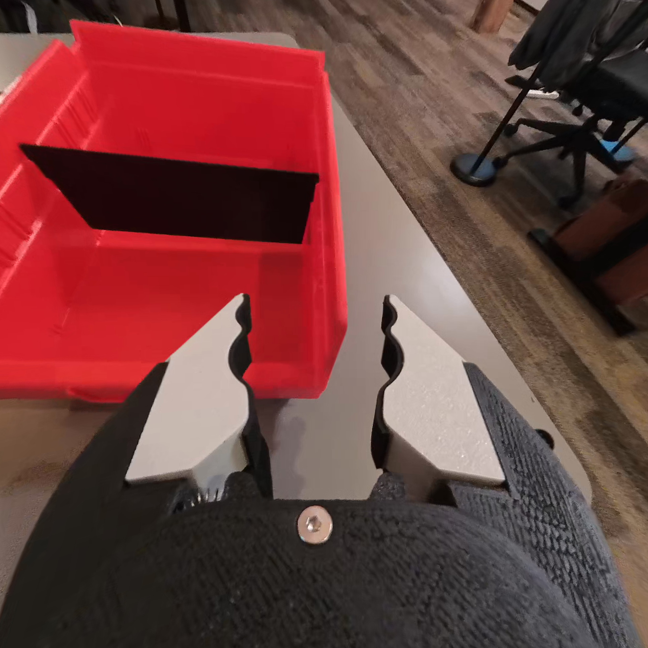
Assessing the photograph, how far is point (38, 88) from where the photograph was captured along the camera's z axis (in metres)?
0.195

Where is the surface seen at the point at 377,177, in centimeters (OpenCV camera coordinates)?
(6.3, -17.7, 35.2)

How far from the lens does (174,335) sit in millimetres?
223

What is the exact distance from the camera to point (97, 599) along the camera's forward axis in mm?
42

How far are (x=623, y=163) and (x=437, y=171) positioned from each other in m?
1.208

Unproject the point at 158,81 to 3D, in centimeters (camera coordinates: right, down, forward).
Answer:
(-15.0, -21.8, 25.7)

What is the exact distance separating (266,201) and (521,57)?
5.877 ft

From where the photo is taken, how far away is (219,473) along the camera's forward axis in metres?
0.067

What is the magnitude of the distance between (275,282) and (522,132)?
2.293 metres

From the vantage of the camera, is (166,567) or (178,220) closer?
(166,567)

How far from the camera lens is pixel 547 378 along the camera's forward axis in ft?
3.466

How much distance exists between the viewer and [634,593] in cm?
78.6

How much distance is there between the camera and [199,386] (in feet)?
0.270

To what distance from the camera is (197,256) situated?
0.841 feet

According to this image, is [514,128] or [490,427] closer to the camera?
[490,427]

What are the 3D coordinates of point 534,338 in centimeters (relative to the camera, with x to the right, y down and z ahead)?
(79.3, 5.4, 112.9)

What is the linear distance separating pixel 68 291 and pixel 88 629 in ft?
0.824

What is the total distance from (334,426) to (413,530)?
0.167m

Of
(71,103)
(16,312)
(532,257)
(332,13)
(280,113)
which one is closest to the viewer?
(16,312)

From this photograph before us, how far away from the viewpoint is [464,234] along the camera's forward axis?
1347 mm

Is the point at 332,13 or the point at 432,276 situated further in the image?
the point at 332,13

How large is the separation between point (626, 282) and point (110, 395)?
165.9 cm

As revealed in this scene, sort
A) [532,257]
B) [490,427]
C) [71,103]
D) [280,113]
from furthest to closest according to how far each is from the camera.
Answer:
[532,257] → [280,113] → [71,103] → [490,427]
